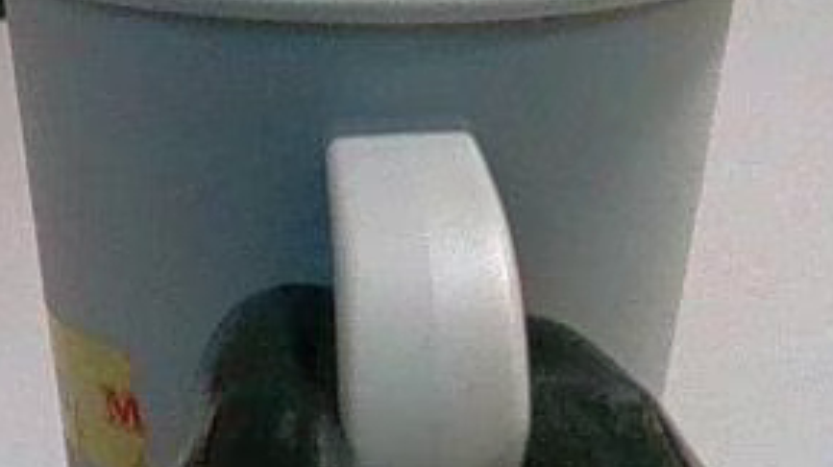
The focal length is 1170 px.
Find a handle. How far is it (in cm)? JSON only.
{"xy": [425, 269], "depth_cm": 7.5}
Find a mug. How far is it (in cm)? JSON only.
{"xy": [413, 85], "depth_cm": 9.5}
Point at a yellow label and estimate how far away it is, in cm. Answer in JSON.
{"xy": [105, 428], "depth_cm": 13.7}
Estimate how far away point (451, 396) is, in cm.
7.2
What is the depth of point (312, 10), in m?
0.09
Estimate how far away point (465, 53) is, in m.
0.09
